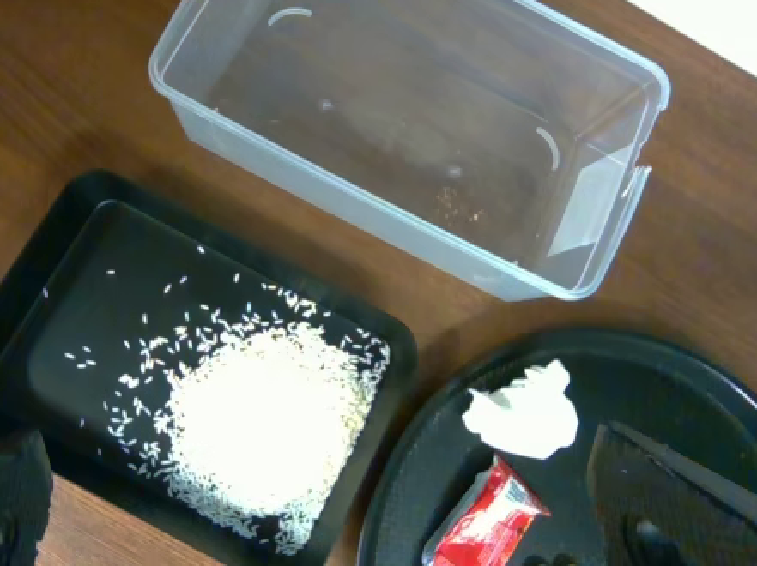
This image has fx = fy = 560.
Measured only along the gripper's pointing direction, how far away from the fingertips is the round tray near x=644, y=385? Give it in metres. 0.275m
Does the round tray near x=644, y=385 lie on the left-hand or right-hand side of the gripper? Right
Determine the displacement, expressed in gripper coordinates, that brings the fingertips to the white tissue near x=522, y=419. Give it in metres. Right 0.135m, down 0.193m, forward 0.222m
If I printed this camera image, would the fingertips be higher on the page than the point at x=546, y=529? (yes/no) Yes
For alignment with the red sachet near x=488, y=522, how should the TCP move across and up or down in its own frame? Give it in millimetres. Right 113mm, down 260mm
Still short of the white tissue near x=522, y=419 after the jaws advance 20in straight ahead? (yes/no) No
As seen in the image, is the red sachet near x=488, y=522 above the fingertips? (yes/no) No
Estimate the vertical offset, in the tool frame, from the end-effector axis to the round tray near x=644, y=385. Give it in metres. Down 0.206m
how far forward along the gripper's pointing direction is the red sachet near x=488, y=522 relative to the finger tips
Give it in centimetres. 19.4cm
